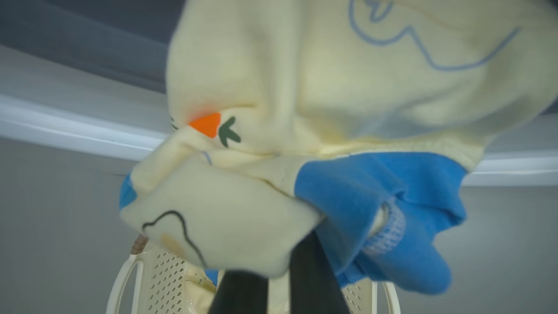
Operator: How far from the camera would you say pixel (459, 263) is (cm)?
Robot: 42.7
Operator: Need to know if pixel (460, 254) is further from the camera than pixel (112, 205).
Robot: Yes.
Operator: Depth of pixel (478, 300) from the viewer (cm)?
Robot: 41.2
Operator: Looking at this photo, what's the depth of pixel (463, 289) (cm)?
Robot: 41.4
Operator: Depth reading at pixel (481, 265) (cm)?
Robot: 42.8
